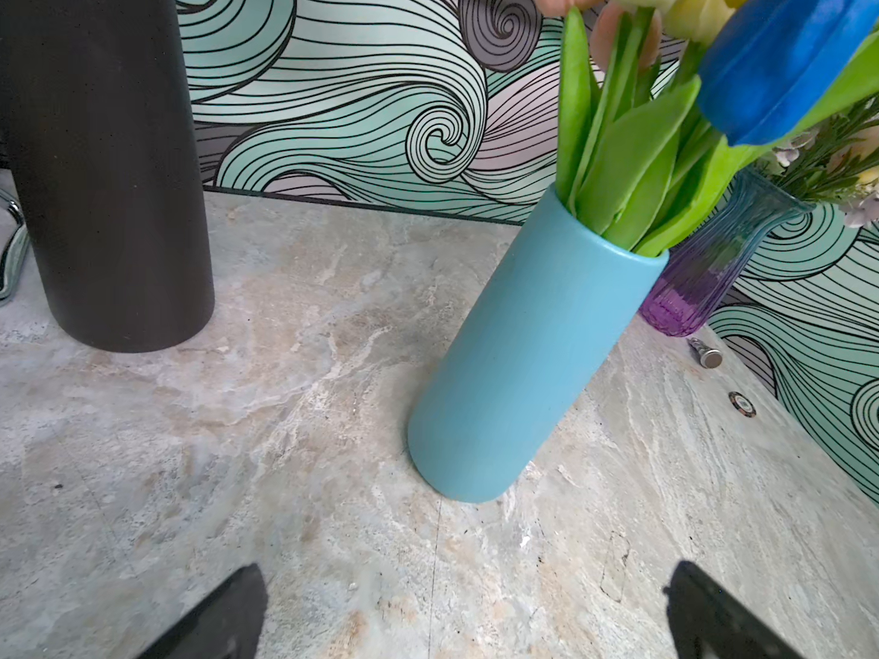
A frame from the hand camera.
Q: side-to-side offset of the light blue vase located at (563, 295) from fingertips
Measure in centimetres. No need to be exact.
A: Right 5 cm
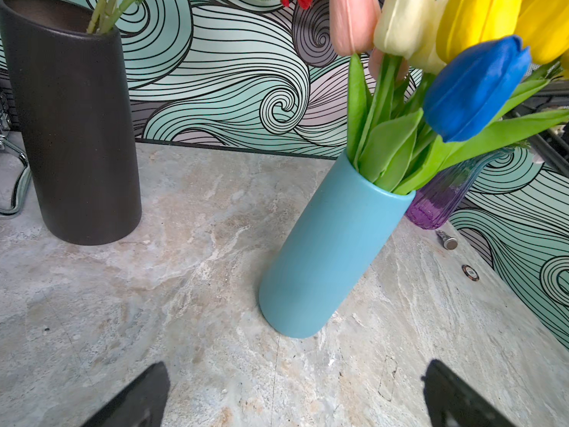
Q: side-to-side offset of the light blue vase located at (347, 222) from fingertips
Measure in centimetres. No need to be exact.
A: Right 4 cm
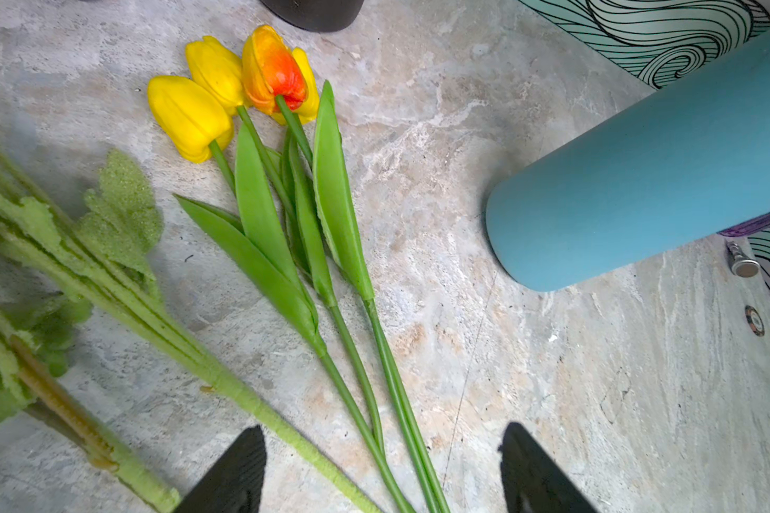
Q: side-to-side offset of the long green leaf located at (335, 205) from fingertips
Measure in centimetres. No need to be exact.
A: Left 3 cm
